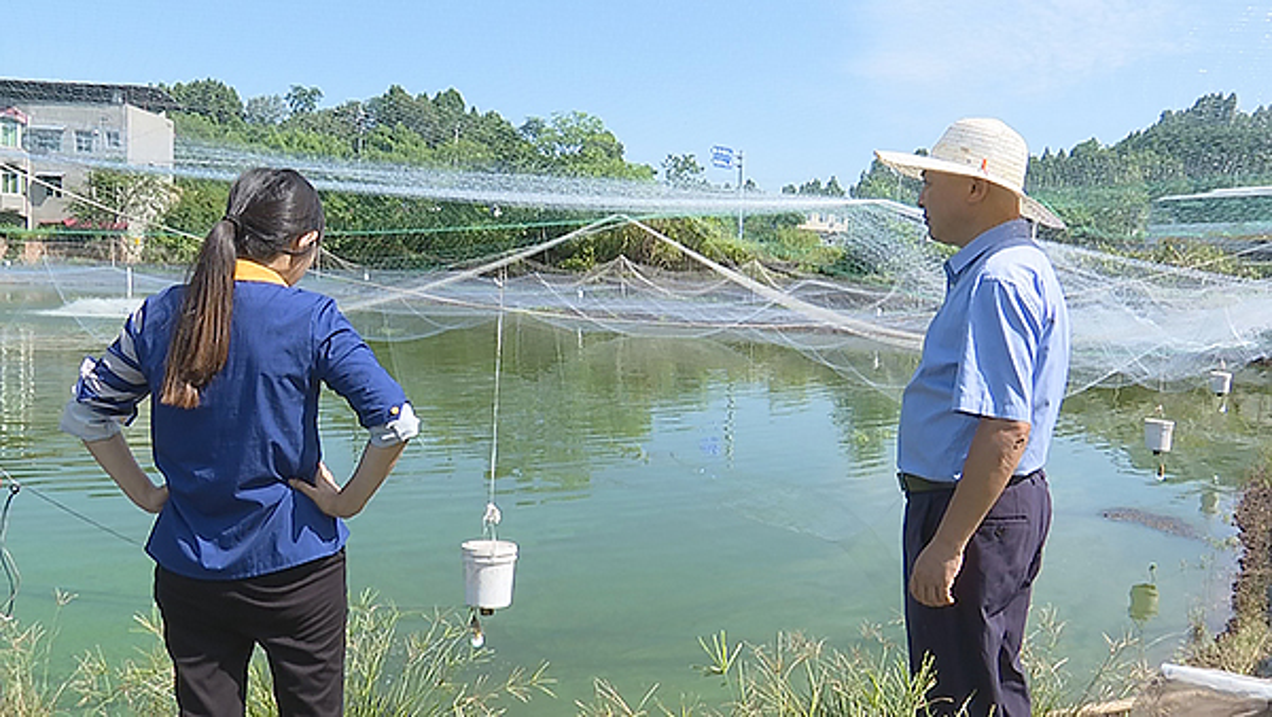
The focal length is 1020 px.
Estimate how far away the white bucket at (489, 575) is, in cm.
310.5
